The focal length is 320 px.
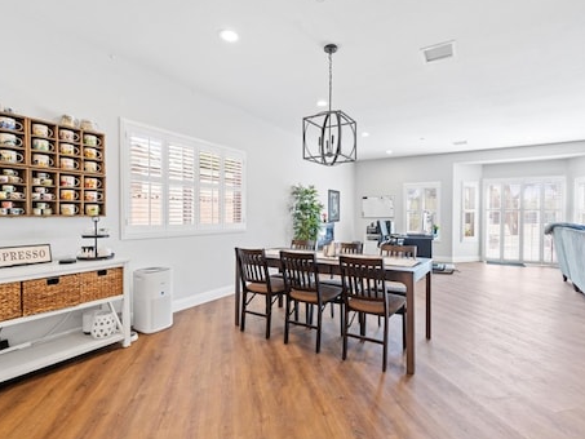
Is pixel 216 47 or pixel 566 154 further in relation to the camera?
pixel 566 154

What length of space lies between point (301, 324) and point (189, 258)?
73.7 inches

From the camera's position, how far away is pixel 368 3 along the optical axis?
238cm

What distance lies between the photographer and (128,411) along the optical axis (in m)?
2.09

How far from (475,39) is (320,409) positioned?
3294 mm

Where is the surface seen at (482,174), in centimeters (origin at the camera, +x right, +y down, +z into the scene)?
(501, -117, 819)

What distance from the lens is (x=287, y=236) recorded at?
19.7ft

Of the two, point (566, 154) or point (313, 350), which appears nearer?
point (313, 350)

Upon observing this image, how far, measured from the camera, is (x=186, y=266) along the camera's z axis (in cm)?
416

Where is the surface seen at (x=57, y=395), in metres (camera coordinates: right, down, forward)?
(-1.61, 1.21, 2.27)

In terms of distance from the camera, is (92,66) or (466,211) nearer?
(92,66)

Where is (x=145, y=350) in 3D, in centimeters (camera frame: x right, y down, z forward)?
(-133, 120, 297)

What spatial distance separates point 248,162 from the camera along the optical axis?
5110mm

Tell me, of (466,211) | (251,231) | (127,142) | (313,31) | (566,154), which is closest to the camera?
(313,31)

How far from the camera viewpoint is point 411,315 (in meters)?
2.49

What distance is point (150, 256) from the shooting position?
146 inches

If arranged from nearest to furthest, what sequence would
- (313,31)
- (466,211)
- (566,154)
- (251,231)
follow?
(313,31), (251,231), (566,154), (466,211)

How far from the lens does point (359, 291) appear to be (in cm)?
277

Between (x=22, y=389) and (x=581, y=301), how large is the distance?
20.6 feet

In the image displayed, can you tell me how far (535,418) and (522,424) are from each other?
122 millimetres

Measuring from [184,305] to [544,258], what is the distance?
8.21 m

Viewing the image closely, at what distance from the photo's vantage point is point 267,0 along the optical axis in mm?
2383

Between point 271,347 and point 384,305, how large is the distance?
115cm
